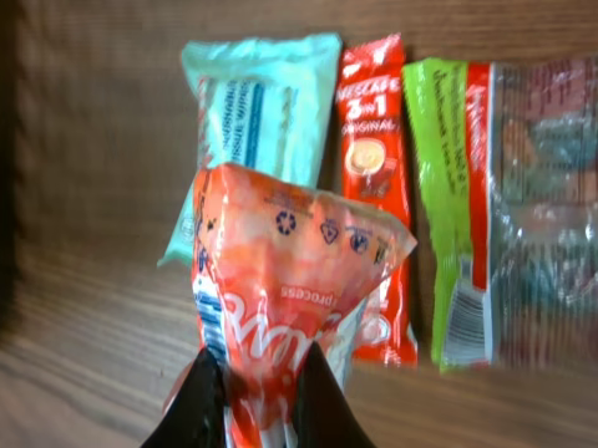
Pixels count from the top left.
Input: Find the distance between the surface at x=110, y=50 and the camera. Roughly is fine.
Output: 25cm
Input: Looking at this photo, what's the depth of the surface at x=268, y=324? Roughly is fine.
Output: 7cm
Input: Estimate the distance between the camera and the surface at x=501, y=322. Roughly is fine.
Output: 18cm
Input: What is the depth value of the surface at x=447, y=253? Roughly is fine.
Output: 18cm
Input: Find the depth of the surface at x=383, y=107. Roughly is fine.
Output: 18cm
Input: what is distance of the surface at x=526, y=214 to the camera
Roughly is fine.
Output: 17cm
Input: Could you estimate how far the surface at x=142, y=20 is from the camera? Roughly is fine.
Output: 24cm
